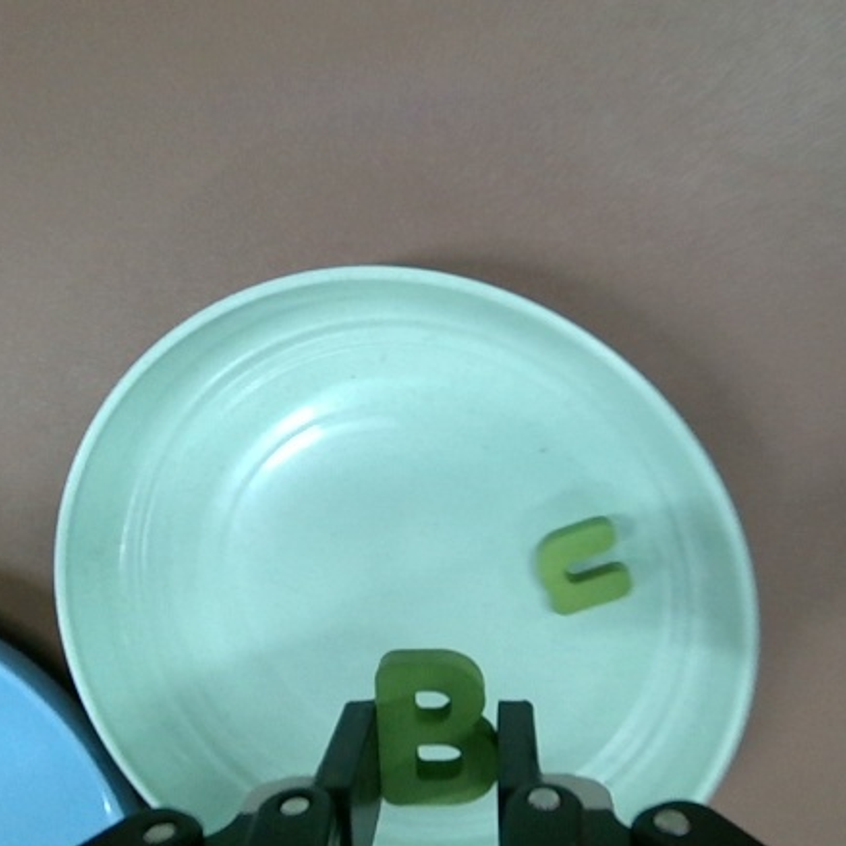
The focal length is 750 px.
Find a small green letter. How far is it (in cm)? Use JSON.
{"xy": [437, 744], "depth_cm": 15.1}
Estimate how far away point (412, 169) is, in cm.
20.8
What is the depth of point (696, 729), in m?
0.208
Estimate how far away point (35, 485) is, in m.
0.248
